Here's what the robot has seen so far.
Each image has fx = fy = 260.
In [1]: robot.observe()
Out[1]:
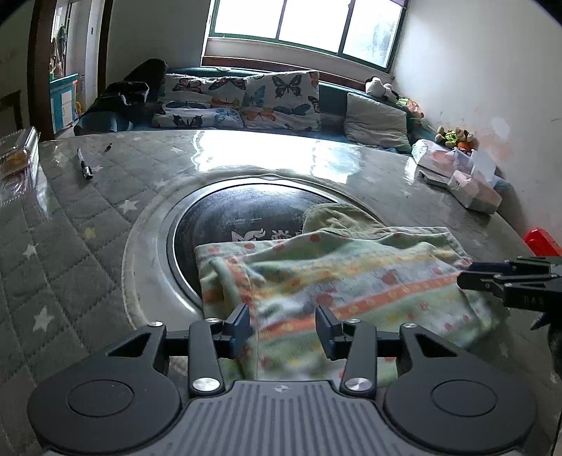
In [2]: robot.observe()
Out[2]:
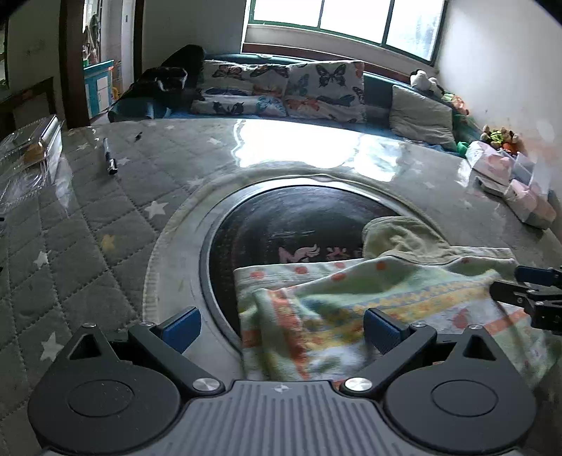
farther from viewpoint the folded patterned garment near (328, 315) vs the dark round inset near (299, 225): the dark round inset
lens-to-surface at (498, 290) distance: 17.9 cm
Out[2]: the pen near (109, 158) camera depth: 28.5 cm
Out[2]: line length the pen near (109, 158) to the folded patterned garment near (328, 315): 33.8 cm
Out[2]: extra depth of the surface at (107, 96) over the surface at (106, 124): 204.9 cm
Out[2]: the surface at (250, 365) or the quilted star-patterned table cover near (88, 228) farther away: the quilted star-patterned table cover near (88, 228)
